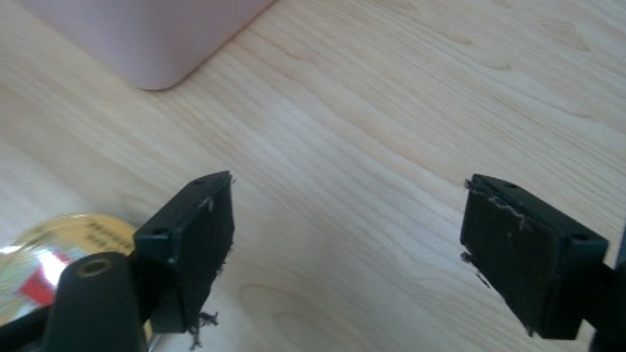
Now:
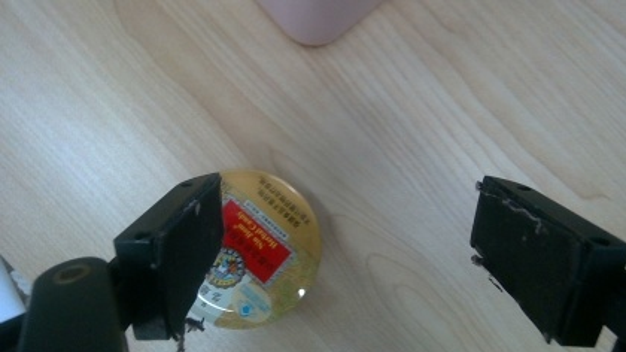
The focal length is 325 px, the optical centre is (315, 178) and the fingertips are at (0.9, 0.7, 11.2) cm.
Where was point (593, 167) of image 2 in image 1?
[461, 155]
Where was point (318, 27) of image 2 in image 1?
[161, 72]
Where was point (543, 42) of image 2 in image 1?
[387, 56]
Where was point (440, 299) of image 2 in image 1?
[331, 320]
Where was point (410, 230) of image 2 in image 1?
[286, 252]
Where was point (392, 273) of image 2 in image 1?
[272, 302]
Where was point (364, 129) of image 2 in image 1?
[222, 158]
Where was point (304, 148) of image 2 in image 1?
[158, 187]
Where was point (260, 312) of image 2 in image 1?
out of view
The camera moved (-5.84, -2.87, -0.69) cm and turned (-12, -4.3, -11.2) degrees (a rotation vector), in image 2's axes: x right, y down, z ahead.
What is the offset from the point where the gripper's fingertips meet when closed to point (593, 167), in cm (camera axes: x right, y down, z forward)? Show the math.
In image 1: (461, 155)
Lens distortion: small
Corrected for the turn = (461, 155) rotated by (12, 4.3, 11.2) degrees = (505, 117)
Disparity in x = 505 - 593 = -88 px
Pixels from centre = 505 - 315 = 190 px
Depth = (focal length * move right - pixels from centre * move ahead) / disparity = (325 * (-5.84) - 190 * (-0.69)) / (-88) = (-1898 - (-131.1)) / (-88) = -1766.9 / (-88) = 20.1 cm
Right of the camera ≈ 17.4 cm
Down from the camera ≈ -0.7 cm
From the fingertips = (right, down, depth) - fingertips = (17.4, -0.7, 20.1) - (0.9, 0.7, 11.2) = (16.5, -1.4, 8.9) cm
Between the fingers? no
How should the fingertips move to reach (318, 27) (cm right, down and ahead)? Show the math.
In image 1: (161, 72)
Lens distortion: small
Corrected for the turn = (161, 72) rotated by (12, 4.3, 11.2) degrees = (207, -34)
Disparity in x = 207 - 318 = -111 px
Pixels from centre = 207 - 315 = -108 px
Depth = (focal length * move right - pixels from centre * move ahead) / disparity = (325 * (-5.84) - (-108) * (-0.69)) / (-111) = (-1898 - 74.52) / (-111) = -1972.52 / (-111) = 17.8 cm
Right of the camera = (x - centre x) * depth / focal length = (318 - 315) * 17.8 / 325 = 0.2 cm
Down from the camera = (y - centre y) * depth / focal length = (27 - 178) * 17.8 / 325 = -8.3 cm
From the fingertips = (right, down, depth) - fingertips = (0.2, -8.3, 17.8) - (0.9, 0.7, 11.2) = (-0.7, -9.0, 6.6) cm
Between the fingers? no
